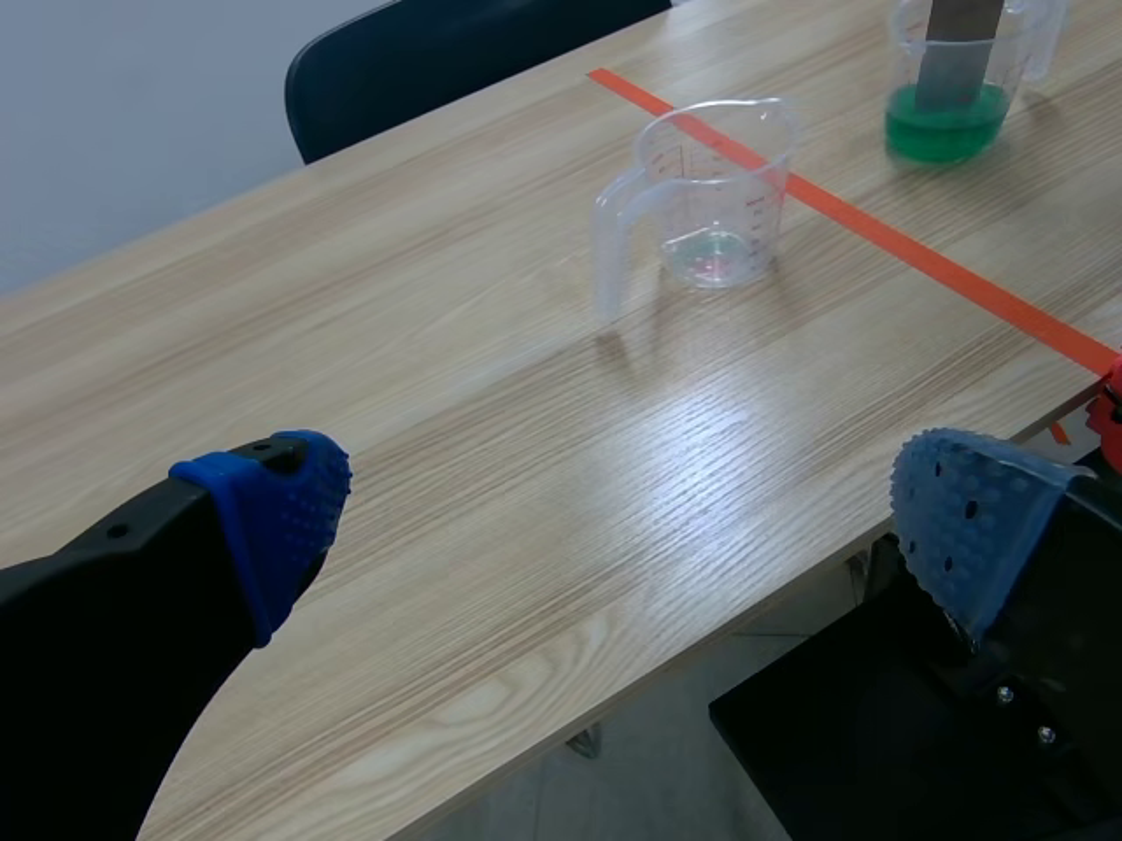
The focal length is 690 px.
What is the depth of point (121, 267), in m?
0.601
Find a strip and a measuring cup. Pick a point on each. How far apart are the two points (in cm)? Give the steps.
Strip: pixel (1014, 310), depth ≈ 38.3 cm
Measuring cup: pixel (714, 209), depth ≈ 38.8 cm
Difference across the image ≈ 17.8 cm
Depth difference = 38.8 − 38.3 = 0.5 cm
Total distance = √(difference across the image² + depth difference²) = √(17.8² + 0.5²) = 17.8 cm
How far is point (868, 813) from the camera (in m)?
0.443
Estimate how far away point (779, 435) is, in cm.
35.9
